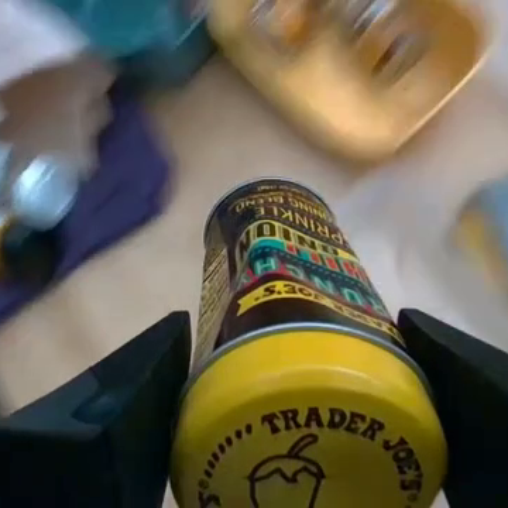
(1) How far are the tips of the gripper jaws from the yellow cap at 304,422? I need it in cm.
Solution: 4.0 centimetres.
